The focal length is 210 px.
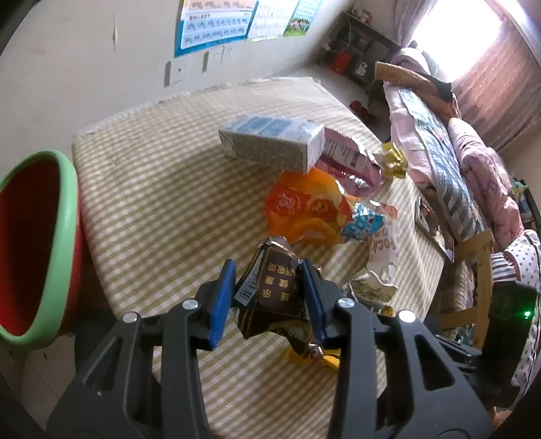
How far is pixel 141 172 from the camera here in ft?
0.66

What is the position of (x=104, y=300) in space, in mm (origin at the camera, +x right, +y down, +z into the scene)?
(-154, 82, 137)

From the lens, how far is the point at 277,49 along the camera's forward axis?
0.94m

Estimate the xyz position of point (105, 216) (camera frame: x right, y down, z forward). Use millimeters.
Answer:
(-167, 5, 165)

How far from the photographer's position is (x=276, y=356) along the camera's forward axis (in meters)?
0.16

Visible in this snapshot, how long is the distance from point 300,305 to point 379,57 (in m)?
2.71

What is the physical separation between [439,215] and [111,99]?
85.1 cm

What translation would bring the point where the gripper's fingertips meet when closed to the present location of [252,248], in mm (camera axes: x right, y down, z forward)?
(-16, 2, 77)

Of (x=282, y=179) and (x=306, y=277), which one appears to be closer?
(x=306, y=277)

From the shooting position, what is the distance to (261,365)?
0.15 m

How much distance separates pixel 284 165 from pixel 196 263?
0.428 feet

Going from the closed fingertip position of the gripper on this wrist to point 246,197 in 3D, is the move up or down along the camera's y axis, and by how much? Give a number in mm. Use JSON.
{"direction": "up", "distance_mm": 52}

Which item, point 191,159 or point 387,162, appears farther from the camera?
point 387,162

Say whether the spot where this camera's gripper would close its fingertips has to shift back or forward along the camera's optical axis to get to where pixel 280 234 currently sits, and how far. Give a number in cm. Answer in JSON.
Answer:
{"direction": "forward", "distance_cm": 7.2}

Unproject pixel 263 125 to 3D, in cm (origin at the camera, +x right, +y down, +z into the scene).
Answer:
(-0.5, -9.6, 21.5)

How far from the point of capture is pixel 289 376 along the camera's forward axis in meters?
0.15

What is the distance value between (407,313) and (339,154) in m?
0.22

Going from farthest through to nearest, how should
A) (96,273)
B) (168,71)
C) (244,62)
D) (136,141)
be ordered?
(244,62), (168,71), (136,141), (96,273)

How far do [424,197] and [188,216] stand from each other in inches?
18.63

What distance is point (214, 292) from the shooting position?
0.09 m

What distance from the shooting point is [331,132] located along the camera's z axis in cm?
24.5

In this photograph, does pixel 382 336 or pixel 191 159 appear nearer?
pixel 382 336

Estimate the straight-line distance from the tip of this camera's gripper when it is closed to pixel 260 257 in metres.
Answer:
0.02

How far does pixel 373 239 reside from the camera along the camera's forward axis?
22.8cm

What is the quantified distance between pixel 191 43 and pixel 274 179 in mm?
568

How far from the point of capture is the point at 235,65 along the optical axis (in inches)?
29.31

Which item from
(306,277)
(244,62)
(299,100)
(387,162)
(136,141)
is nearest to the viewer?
(306,277)
